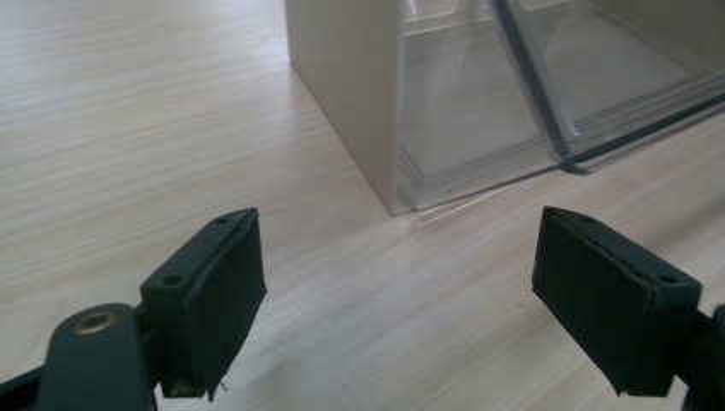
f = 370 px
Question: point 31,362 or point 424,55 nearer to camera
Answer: point 31,362

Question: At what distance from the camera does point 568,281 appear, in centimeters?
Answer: 8.4 cm

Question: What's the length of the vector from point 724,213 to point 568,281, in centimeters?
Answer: 16.6 cm

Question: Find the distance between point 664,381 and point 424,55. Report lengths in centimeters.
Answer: 21.2 cm

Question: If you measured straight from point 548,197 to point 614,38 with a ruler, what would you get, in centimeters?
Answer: 17.9 cm

